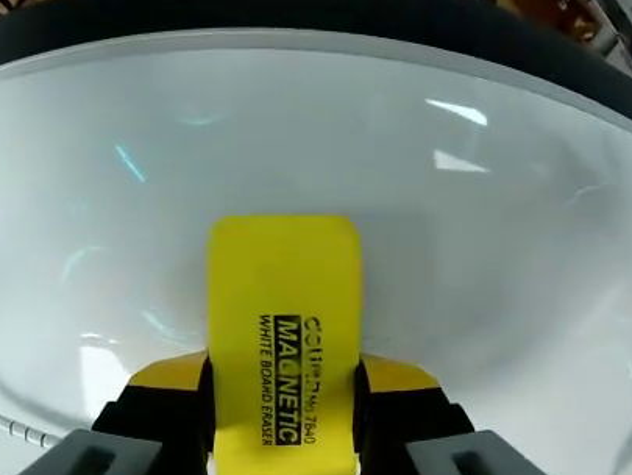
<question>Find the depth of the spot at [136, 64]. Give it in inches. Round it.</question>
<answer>around 5 inches</answer>
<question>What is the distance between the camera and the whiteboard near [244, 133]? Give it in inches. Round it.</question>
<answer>around 5 inches</answer>
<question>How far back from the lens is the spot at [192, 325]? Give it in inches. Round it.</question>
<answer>around 5 inches</answer>
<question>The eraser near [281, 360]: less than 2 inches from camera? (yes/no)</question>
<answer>no</answer>
